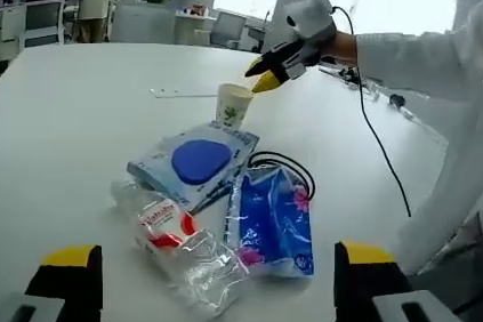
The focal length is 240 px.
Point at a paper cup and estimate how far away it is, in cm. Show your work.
Location: (235, 97)
Opposite edges: (217, 99), (246, 110)
Size in pixels = √((246 − 217)² + (110 − 99)²) = 31 px
True size ≈ 5.9 cm
Depth = focal length × true size / size in pixels = 240 × 5.9 / 31 = 45.7 cm
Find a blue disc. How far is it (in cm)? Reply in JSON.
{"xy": [196, 160], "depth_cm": 35.6}
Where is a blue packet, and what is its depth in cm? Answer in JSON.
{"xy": [268, 212], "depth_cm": 26.2}
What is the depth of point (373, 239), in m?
0.304
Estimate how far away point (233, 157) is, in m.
0.390
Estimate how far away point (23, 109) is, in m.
0.379
